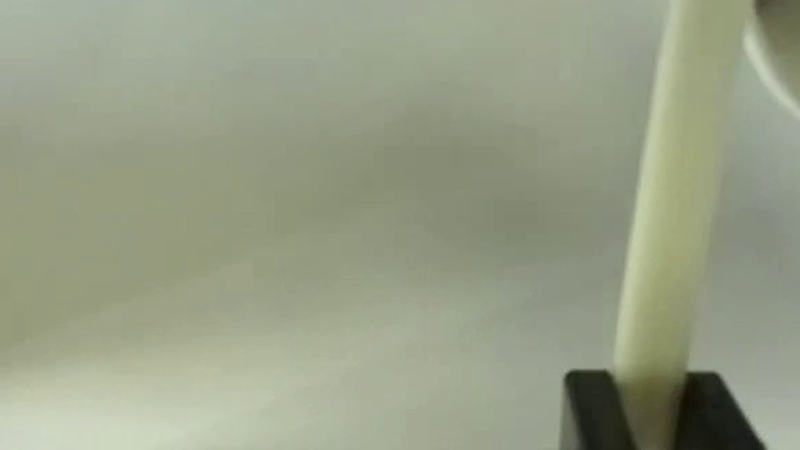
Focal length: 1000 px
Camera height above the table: 0.29 m.
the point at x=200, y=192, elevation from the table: 0.00 m.
